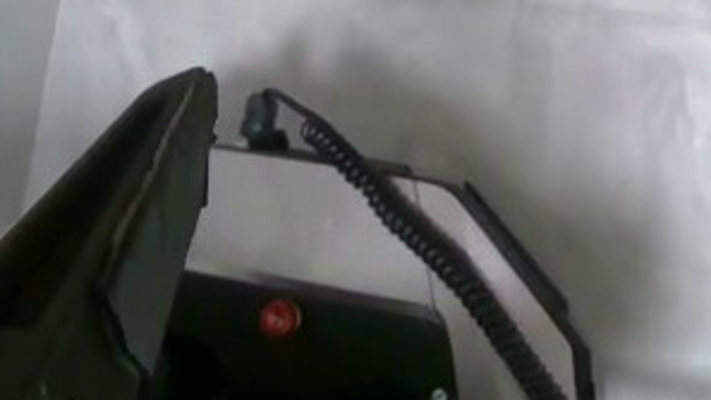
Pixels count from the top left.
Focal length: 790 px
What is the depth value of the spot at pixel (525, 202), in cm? 81.1 centimetres.
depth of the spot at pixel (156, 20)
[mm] 949 millimetres.
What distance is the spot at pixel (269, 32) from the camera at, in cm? 89.8 centimetres.
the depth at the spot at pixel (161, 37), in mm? 949 millimetres.
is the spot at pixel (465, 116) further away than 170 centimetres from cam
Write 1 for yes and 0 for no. 0
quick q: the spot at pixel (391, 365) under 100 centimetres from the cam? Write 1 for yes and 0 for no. 1
